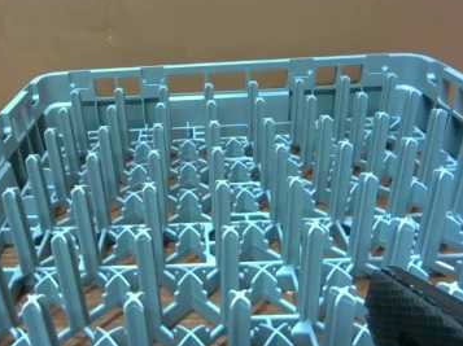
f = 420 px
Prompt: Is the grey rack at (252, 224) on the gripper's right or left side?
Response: Right.

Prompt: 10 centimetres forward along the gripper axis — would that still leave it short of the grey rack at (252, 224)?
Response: Yes.

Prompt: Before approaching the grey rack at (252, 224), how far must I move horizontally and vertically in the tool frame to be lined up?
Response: Right 6.8 centimetres; down 14.7 centimetres.

